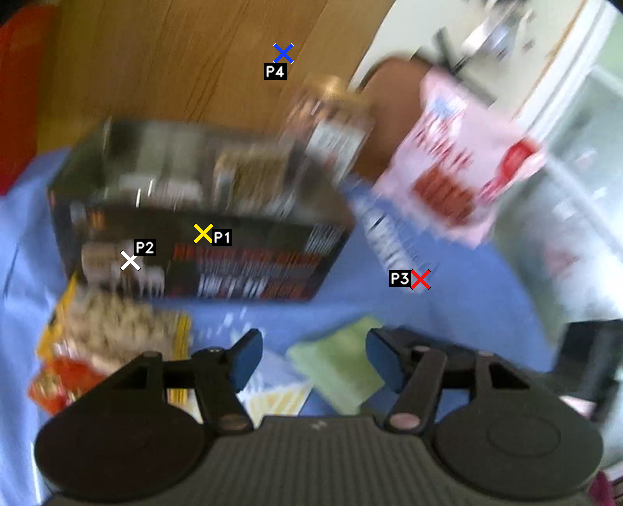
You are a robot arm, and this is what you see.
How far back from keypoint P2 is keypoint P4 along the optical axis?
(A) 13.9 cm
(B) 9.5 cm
(A) 13.9 cm
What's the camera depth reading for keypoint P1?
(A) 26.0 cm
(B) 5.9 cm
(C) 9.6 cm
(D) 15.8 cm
(D) 15.8 cm
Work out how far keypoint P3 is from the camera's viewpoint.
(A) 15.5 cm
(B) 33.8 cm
(B) 33.8 cm
